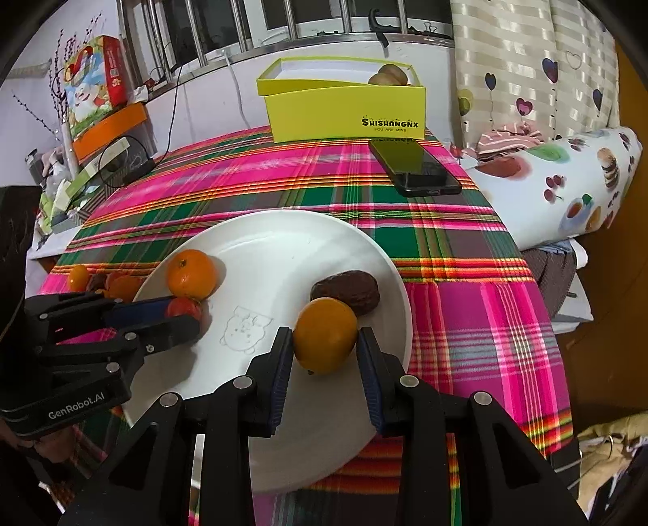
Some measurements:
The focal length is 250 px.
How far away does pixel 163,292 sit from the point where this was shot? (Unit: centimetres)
16.9 centimetres.

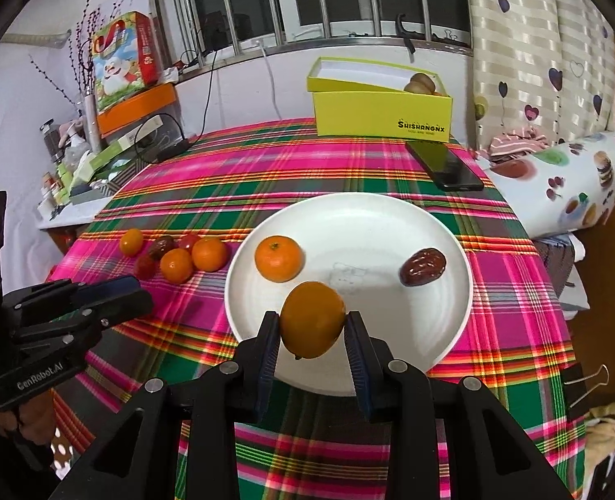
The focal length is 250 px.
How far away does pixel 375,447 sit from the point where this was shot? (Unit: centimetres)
11.4 centimetres.

